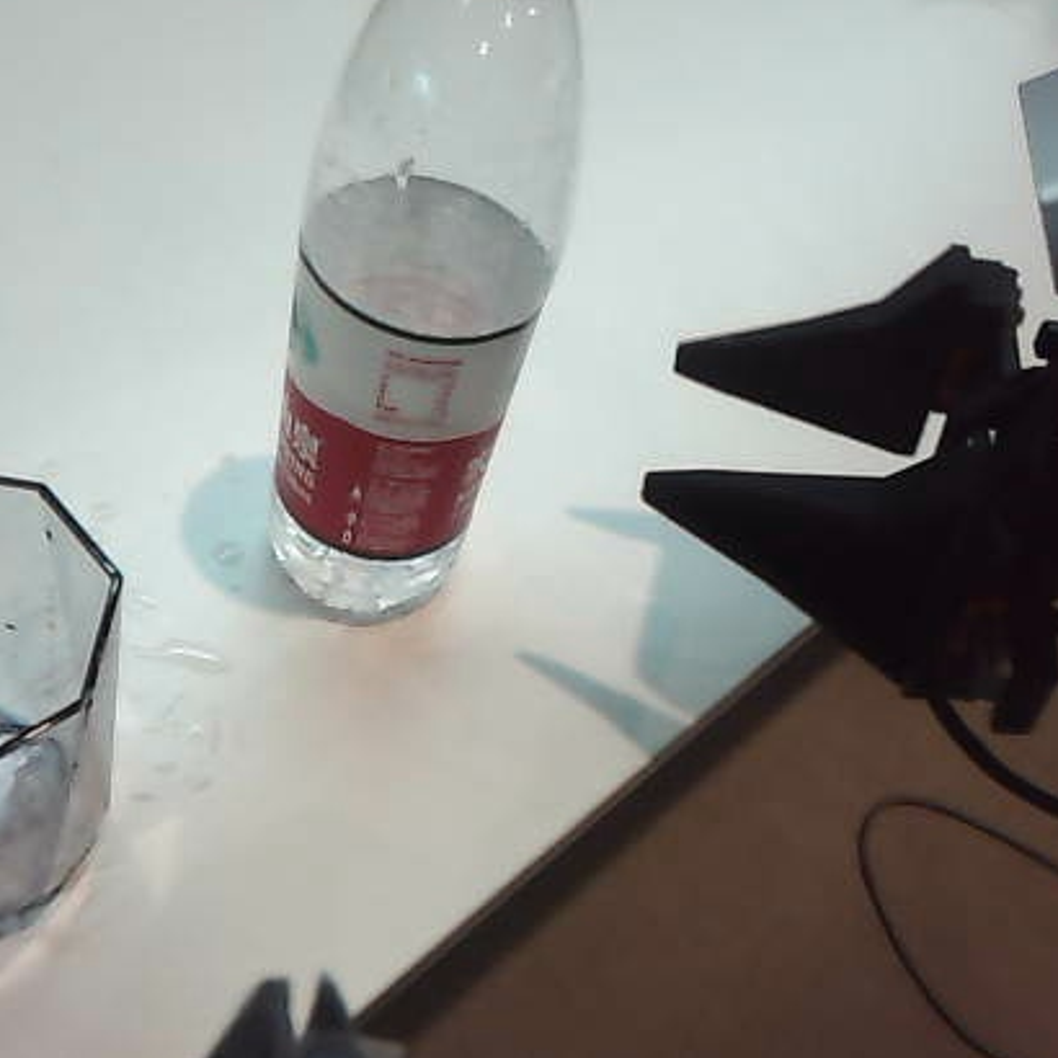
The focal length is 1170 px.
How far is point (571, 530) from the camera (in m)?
0.424
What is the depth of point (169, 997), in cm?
30.3
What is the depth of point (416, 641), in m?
0.383
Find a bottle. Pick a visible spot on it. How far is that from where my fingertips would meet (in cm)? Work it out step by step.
Where the fingertips would meet: at (297, 1027), depth ≈ 9.5 cm
Bottle: at (432, 233), depth ≈ 27.1 cm
Ahead = object depth − fingertip depth = 27.1 − 9.5 = 17.6 cm
Right of the fingertips ≈ 1.4 cm
Down from the fingertips ≈ -11.3 cm
Total distance = √(ahead² + right² + down²) = √(17.6² + 1.4² + (-11.3)²) = 21.0 cm
